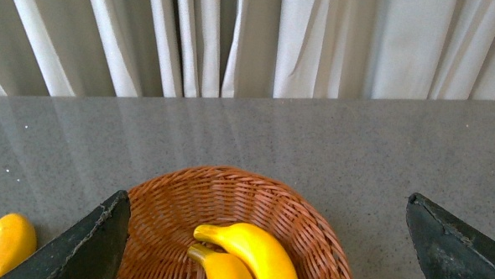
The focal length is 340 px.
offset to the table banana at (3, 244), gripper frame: left 25 centimetres, down 20 centimetres and forward 15 centimetres
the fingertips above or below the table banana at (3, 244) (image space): above
